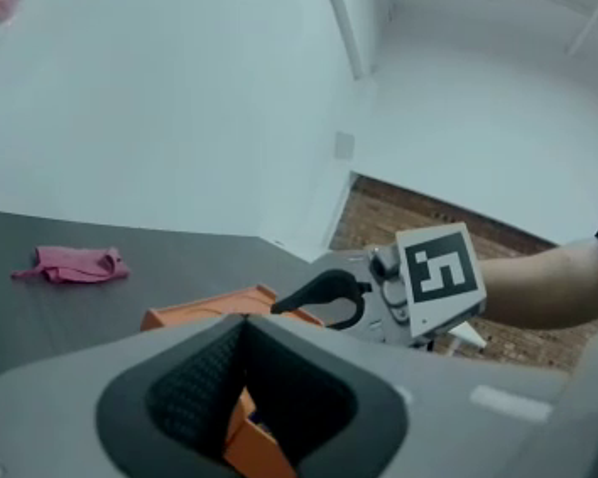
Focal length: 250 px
For the spot at column 340, row 9 and the spot at column 115, row 117, which is farther from the camera?
A) the spot at column 115, row 117 B) the spot at column 340, row 9
B) the spot at column 340, row 9
please estimate depth for the spot at column 455, row 32
A) 151 cm B) 73 cm C) 35 cm D) 314 cm
A) 151 cm
Distance of the spot at column 321, row 107 from the lens?
A) 131 cm B) 248 cm C) 69 cm
A) 131 cm
Which one is more in the foreground, the spot at column 411, row 144 or the spot at column 141, row 36?
A) the spot at column 411, row 144 B) the spot at column 141, row 36
B) the spot at column 141, row 36
Distance of the spot at column 414, row 262 from the lens?
A) 22 cm B) 11 cm
A) 22 cm
So how far is the spot at column 455, row 32 from the spot at column 321, row 107?
A) 38 cm B) 73 cm C) 270 cm D) 141 cm
D) 141 cm
For the log: distance between the spot at column 411, row 144 and the spot at column 340, row 9?
A) 98 cm B) 293 cm C) 170 cm
A) 98 cm
